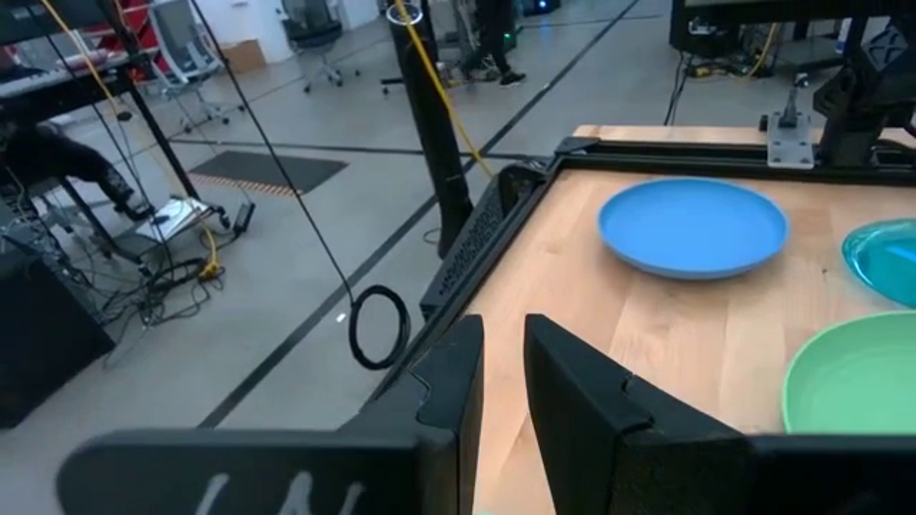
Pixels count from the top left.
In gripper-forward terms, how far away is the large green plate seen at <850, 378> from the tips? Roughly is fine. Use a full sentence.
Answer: The along-axis distance from the fingertips to the large green plate seen at <850, 378> works out to 22 centimeters.
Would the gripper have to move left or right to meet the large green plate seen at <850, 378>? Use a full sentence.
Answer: For alignment with the large green plate seen at <850, 378>, the direction of travel is right.
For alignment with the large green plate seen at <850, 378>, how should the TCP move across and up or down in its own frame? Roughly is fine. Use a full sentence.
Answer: In the gripper frame, pointing the fingers straight at the large green plate seen at <850, 378> calls for a shift of 30 centimeters right and 16 centimeters down.
